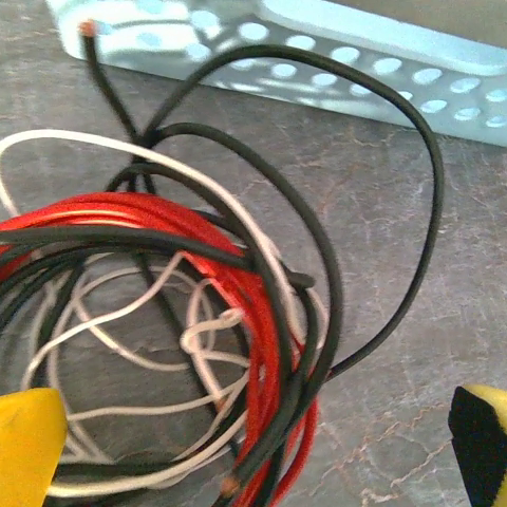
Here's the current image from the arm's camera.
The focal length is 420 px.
- the light blue perforated plastic basket at (x=480, y=92) approach depth from the jaw tips: 3.1 inches.
- the light blue perforated plastic basket at (x=480, y=92) side relative to gripper (left/right): Right.
- fingers-to-light blue perforated plastic basket at (x=480, y=92) vertical offset, gripper frame: 2.4 inches up.
